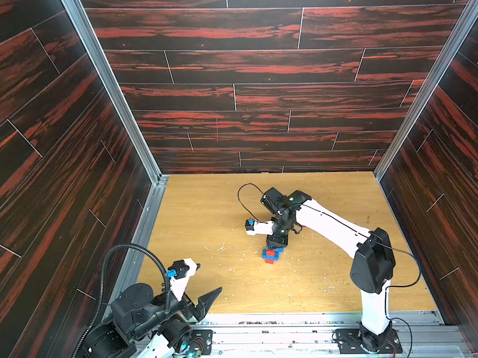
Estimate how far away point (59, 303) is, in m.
0.652
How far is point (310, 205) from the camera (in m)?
0.605
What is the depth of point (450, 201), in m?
0.788
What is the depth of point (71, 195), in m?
0.701
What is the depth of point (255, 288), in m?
0.874
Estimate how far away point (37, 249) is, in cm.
59.4
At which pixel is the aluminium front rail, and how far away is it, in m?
(241, 340), 0.766 m
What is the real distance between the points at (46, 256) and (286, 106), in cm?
91.9
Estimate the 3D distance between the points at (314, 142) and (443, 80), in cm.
49.8
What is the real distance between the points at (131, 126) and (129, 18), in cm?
39.1
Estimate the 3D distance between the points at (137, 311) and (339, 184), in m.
1.053
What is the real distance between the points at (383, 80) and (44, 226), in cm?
117.9
